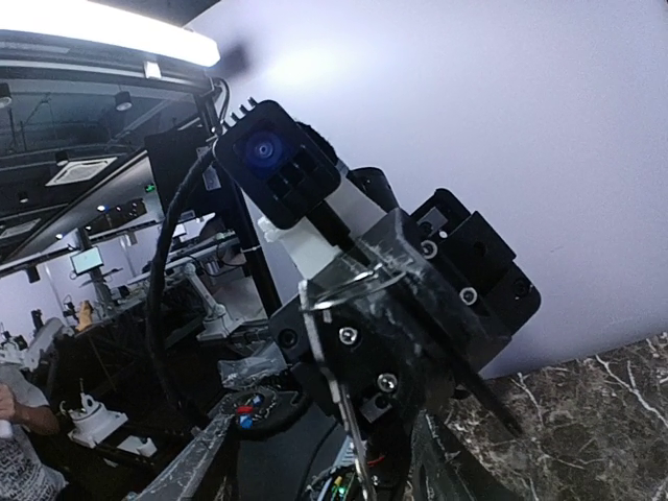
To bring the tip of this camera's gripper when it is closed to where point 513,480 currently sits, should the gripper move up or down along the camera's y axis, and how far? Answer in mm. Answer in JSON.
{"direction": "down", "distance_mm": 258}

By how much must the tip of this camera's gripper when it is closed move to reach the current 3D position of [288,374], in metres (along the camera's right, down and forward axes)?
(-0.089, 0.255, 0.764)

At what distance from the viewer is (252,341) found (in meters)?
1.263

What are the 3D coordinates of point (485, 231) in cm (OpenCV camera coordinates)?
(6.7, -0.8, 13.8)

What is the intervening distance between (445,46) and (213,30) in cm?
50.1

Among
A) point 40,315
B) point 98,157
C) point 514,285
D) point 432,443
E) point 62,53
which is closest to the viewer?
point 432,443

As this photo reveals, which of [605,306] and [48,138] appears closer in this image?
[605,306]

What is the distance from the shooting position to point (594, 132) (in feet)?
1.616

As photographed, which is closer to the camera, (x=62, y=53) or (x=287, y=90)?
(x=62, y=53)

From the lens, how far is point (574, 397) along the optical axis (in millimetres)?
460

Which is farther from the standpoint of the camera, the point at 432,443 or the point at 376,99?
the point at 376,99

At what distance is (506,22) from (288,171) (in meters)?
0.621

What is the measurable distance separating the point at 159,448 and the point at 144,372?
2.837m

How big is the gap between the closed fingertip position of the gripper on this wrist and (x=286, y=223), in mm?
83

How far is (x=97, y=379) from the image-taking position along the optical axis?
8.660 ft

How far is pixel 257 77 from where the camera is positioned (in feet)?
2.210

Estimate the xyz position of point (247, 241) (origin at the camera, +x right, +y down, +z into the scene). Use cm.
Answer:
(-16.2, -2.0, 75.0)

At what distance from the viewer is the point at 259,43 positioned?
652mm

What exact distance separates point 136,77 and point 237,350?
3.392 feet

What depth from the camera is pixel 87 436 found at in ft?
2.341

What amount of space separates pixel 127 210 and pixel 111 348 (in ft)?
7.810

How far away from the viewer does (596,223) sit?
530 millimetres

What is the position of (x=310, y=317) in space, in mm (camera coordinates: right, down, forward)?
(-5, 24, 128)

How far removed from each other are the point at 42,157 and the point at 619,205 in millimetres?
5049

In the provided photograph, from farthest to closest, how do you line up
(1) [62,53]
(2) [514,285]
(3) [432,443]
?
1. (1) [62,53]
2. (2) [514,285]
3. (3) [432,443]

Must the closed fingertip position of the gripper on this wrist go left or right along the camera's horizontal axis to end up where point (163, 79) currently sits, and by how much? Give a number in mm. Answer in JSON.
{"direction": "left", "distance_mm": 288}

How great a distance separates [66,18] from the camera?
30.9 cm
